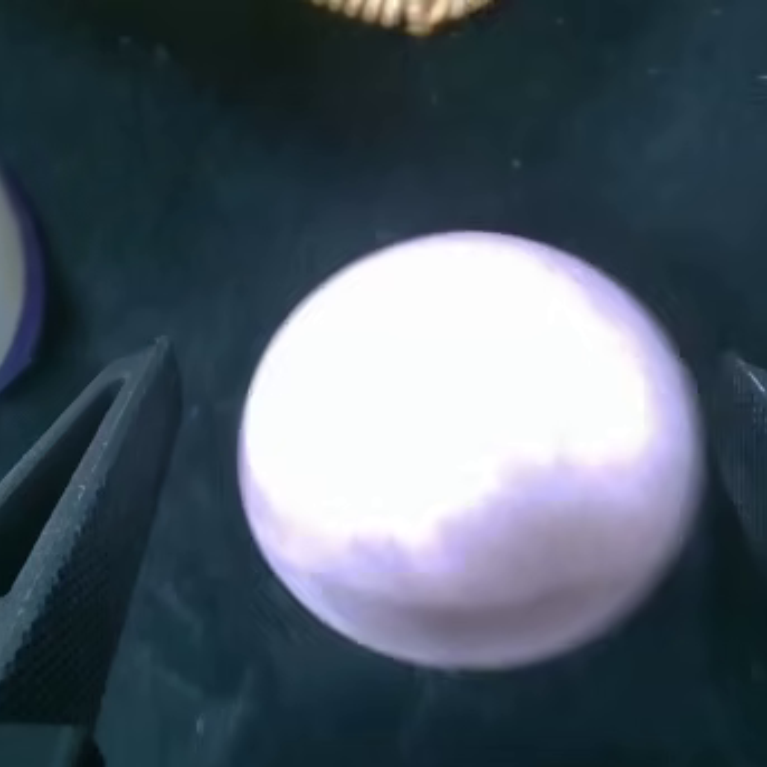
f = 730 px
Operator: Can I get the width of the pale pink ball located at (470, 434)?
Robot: 6.1 cm.
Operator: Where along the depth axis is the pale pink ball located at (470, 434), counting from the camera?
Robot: 8.4 cm.
